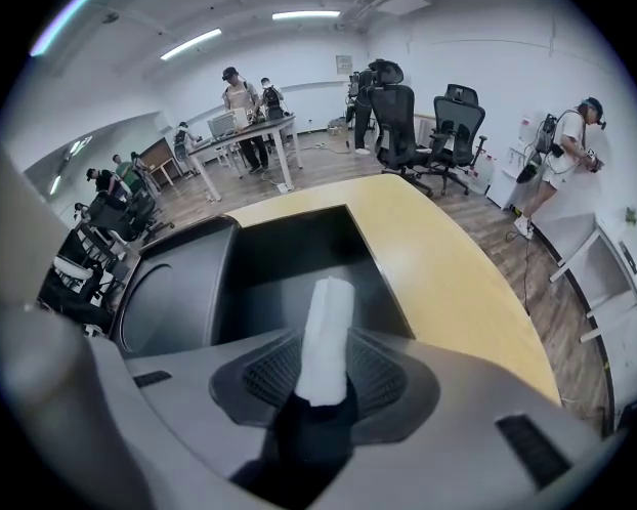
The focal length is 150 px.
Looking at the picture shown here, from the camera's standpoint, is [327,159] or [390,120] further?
[327,159]

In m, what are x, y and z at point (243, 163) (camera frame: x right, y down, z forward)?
(-1.560, -1.877, 2.784)

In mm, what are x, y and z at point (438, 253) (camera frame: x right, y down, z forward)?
(136, -2, 150)

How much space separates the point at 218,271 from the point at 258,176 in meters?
2.603

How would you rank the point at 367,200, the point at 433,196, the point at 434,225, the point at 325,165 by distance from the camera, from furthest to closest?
the point at 325,165
the point at 433,196
the point at 367,200
the point at 434,225

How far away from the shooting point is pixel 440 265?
0.140 meters

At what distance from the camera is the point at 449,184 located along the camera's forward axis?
150.1cm

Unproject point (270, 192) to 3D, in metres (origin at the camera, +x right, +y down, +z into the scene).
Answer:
(-0.589, -0.773, 1.808)

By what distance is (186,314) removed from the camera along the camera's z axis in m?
0.081

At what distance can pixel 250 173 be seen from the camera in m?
2.382

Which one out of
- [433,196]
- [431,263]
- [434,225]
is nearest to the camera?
[431,263]

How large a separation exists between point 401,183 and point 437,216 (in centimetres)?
10.2

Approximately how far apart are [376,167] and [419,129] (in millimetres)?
1662

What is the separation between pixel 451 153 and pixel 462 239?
5.909 feet

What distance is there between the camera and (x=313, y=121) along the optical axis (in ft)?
12.208

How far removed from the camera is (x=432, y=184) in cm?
150.9

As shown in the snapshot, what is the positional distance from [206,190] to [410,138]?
3.028 m

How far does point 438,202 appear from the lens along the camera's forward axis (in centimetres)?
129.5

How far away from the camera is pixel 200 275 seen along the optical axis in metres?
0.096

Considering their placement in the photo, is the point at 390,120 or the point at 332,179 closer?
the point at 390,120

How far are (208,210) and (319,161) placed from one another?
1.795 metres

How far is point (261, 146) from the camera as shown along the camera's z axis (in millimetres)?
2144

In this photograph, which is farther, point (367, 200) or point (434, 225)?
point (367, 200)
